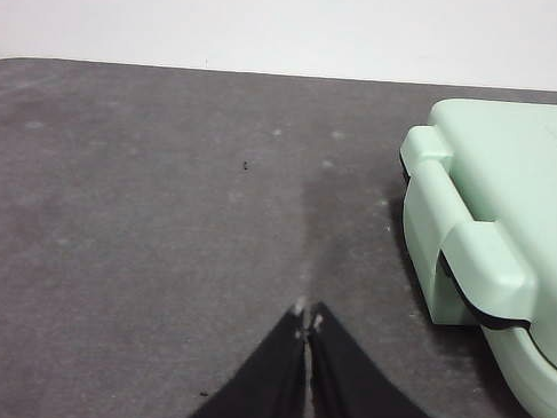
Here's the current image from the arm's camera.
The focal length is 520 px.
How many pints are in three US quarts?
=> Six pints
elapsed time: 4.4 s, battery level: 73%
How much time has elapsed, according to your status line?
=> The elapsed time is 4.4 seconds.
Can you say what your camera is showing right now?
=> A pale green plastic container sits at the right on a mostly bare dark grey surface, with a white area behind it and dark gripper fingers at the bottom.
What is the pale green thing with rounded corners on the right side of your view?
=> It looks like a hard plastic case or cooler-like box with chunky latches.
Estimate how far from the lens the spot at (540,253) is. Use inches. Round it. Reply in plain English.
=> The scene depth at the spot at (540,253) is 9 inches.
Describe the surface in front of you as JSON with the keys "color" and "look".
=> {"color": "dark grey", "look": "flat, with faint marks and specks"}
